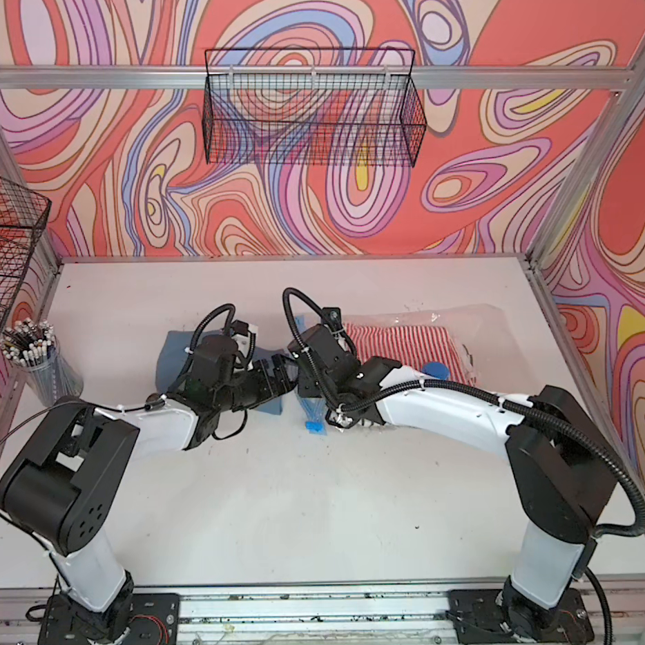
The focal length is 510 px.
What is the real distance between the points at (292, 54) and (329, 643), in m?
0.960
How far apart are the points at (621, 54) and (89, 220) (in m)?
1.108
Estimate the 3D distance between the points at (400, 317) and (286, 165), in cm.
41.1
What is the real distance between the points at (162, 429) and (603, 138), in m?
0.993
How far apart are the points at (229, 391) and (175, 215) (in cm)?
53.8
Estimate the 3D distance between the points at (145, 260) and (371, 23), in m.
0.726
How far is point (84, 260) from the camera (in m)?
1.258
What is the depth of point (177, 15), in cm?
85.7
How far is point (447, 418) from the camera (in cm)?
55.7
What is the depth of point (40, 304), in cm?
119.5
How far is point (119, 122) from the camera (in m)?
0.997
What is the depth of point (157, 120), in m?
0.997
